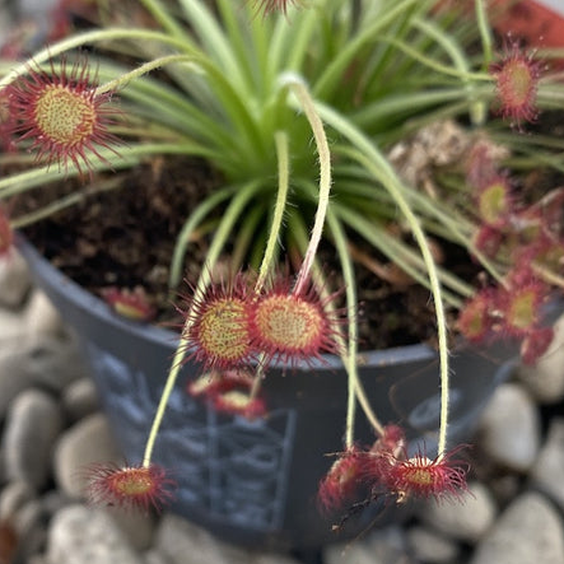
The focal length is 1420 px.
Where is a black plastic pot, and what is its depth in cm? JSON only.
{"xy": [276, 444], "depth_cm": 22.6}
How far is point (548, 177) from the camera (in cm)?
24.2
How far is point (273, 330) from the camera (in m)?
0.178
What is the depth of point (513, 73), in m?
0.194
